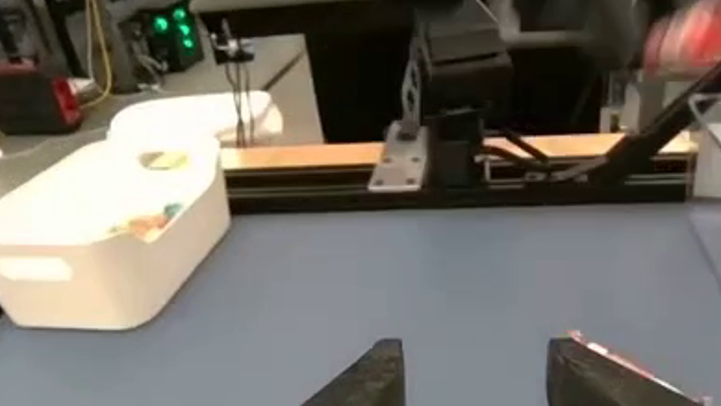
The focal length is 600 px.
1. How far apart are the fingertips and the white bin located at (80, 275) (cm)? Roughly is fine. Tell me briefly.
Estimated at 40 cm.
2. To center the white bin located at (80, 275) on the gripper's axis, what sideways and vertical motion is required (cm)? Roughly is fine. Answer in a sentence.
Go 25 cm to the left and 9 cm down.
